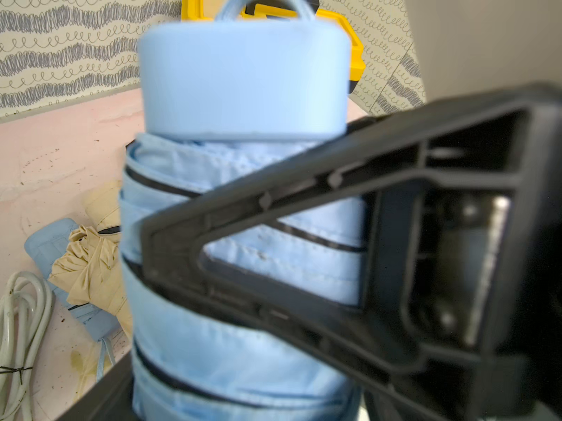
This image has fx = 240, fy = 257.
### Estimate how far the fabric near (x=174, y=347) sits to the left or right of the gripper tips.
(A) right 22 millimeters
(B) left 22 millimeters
B

